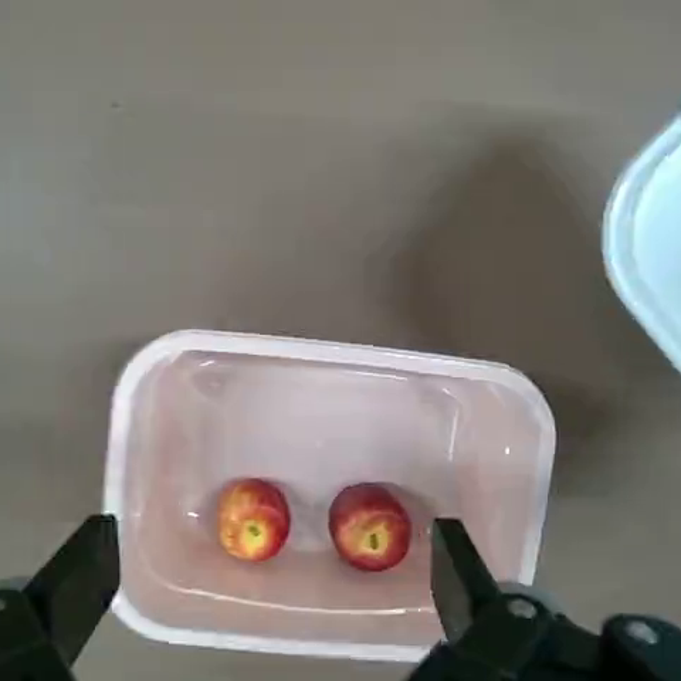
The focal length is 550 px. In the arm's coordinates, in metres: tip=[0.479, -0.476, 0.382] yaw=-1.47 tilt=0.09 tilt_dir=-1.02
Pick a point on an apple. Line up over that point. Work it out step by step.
Apple: pixel (369, 524)
Where the gripper would land: (273, 366)
Offset right in the image ≈ 0.083 m
Offset up in the image ≈ -0.133 m
Image right, in the arm's axes = (cos(yaw), sin(yaw)) = (cos(-1.47), sin(-1.47)) = (0.101, -0.995)
Image up, in the arm's axes = (-sin(yaw), cos(yaw)) = (0.995, 0.101)
Move = offset right * image right + offset up * image up = 0.083 * (0.101, -0.995) + (-0.133) * (0.995, 0.101) = (-0.124, -0.096) m
Goal = tip + move = (0.479, -0.476) + (-0.124, -0.096) = (0.355, -0.572) m
Length of the move = sqrt((-0.124)^2 + (-0.096)^2) = 0.157 m
Lined up already (within 0.02 m)? 0.157 >= 0.02, so no
